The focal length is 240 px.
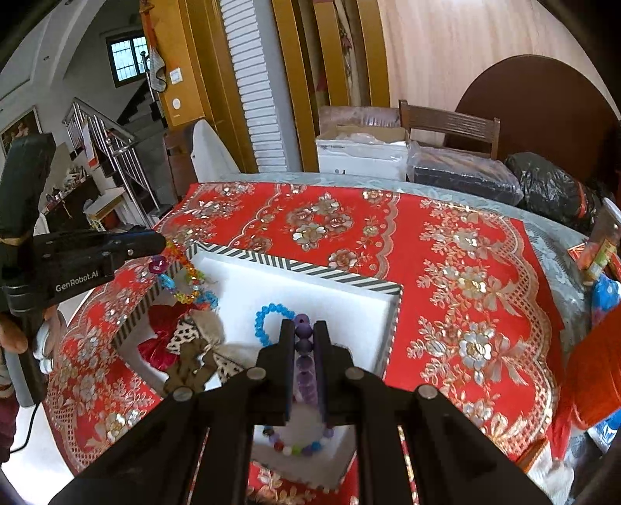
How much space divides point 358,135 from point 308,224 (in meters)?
0.488

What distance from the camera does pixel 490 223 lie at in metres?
0.355

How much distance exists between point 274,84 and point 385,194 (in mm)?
862

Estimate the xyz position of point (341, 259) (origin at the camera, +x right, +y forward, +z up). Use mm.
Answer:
(62, 353, 9)

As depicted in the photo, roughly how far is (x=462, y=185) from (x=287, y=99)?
3.126ft

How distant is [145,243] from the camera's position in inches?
6.46

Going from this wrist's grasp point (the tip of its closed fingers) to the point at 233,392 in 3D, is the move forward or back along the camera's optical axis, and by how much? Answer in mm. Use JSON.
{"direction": "back", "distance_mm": 61}

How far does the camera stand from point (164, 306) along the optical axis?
297mm

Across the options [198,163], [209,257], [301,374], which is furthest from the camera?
[198,163]

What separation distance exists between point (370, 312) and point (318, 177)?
41.3cm

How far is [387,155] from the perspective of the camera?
538 millimetres

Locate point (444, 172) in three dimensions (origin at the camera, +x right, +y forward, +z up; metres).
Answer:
(0.356, 0.475, 0.231)

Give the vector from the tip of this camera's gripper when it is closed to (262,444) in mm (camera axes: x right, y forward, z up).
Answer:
(-38, 52, -137)

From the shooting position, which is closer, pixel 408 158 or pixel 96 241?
pixel 96 241

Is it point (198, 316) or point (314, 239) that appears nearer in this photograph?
point (198, 316)

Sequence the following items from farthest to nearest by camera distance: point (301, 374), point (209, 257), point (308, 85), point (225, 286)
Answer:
point (308, 85)
point (209, 257)
point (225, 286)
point (301, 374)

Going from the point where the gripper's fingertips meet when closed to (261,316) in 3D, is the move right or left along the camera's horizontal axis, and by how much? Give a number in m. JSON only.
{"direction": "left", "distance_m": 0.049}

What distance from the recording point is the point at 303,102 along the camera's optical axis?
86.9 centimetres

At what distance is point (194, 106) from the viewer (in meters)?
0.936

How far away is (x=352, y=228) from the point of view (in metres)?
0.402

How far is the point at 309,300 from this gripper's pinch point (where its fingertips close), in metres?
0.174

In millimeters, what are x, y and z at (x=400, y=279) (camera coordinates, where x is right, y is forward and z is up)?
(139, 307, -19)

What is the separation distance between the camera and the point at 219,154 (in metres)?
1.046

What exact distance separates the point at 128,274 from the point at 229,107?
3.218 ft

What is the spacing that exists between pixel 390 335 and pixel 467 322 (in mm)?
116

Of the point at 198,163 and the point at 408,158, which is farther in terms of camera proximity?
the point at 198,163

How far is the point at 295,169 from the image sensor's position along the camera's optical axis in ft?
4.063
